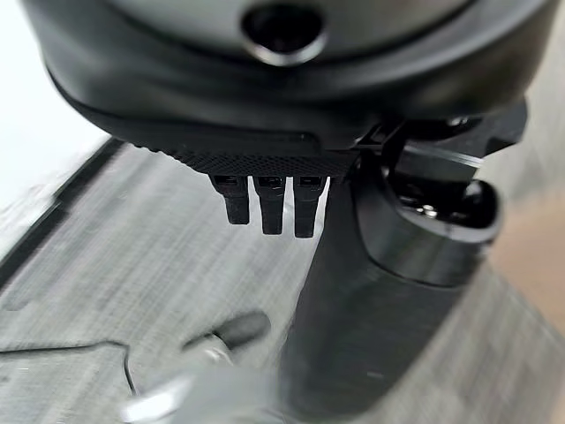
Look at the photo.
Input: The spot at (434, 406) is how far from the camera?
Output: 21.5 inches
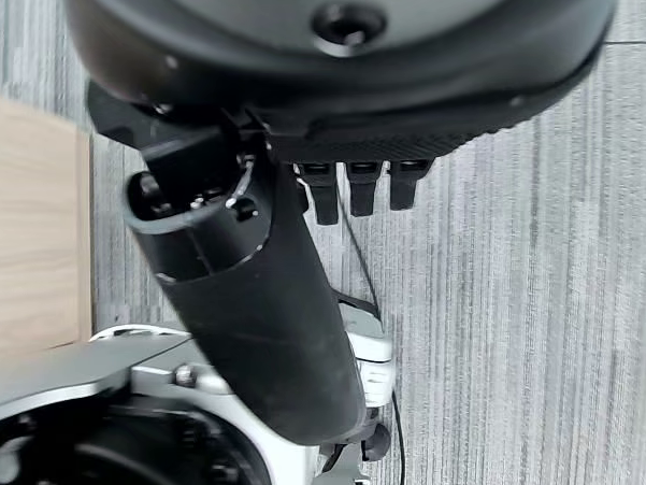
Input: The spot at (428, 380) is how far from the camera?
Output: 21.5 inches
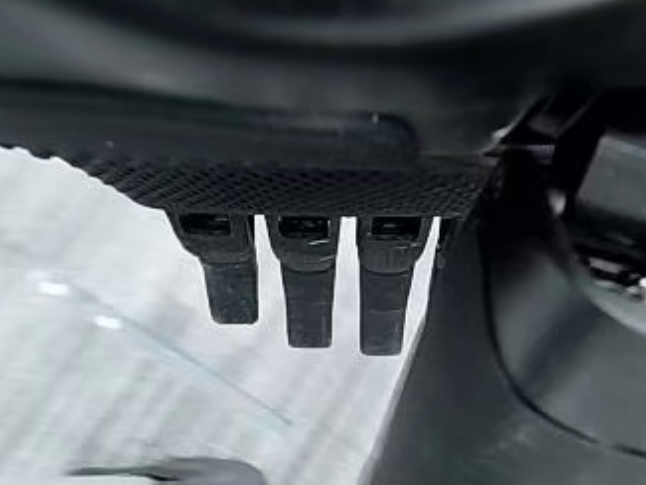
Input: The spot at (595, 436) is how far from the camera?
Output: 2.2 inches
